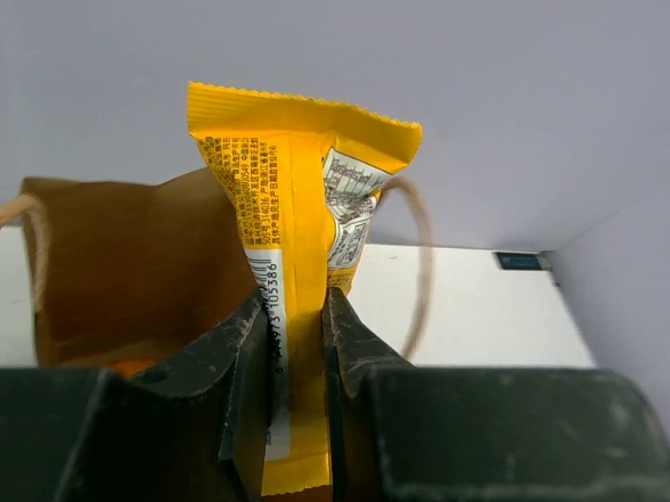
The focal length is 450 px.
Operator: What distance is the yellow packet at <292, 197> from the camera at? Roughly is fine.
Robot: 0.12 m.
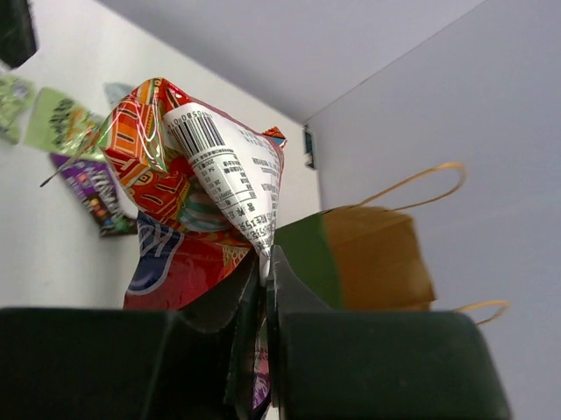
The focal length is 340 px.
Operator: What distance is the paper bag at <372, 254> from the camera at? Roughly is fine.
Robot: 0.47 m.
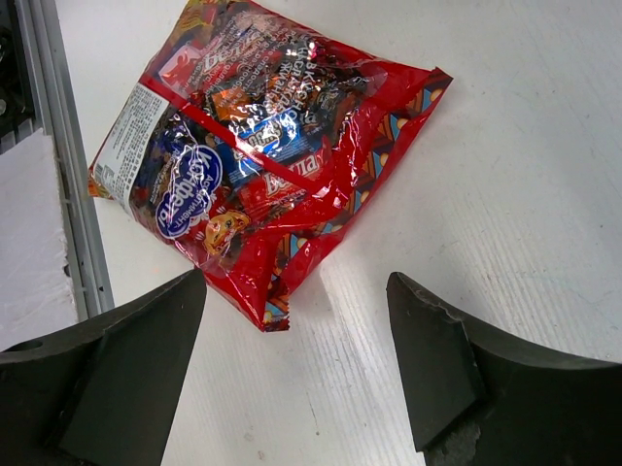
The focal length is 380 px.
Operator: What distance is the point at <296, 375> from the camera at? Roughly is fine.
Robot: 0.27 m.
